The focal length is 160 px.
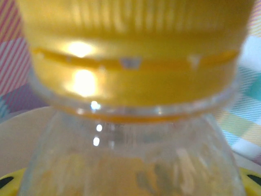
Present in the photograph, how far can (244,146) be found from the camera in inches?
24.21

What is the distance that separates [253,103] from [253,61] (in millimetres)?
147

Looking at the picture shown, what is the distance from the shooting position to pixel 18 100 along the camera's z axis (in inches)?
12.39

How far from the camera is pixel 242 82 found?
1.563ft

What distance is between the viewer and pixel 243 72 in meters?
0.46

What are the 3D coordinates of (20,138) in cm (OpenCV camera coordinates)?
(-21.2, 7.9, 31.1)

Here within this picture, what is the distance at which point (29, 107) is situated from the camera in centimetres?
34.3

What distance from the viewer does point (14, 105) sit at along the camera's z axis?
12.27 inches

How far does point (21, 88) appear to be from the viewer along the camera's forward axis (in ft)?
1.02

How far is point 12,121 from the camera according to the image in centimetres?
29.0

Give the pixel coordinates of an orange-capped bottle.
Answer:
(130,61)

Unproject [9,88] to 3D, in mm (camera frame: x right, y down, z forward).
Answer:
(-216, -18, 289)
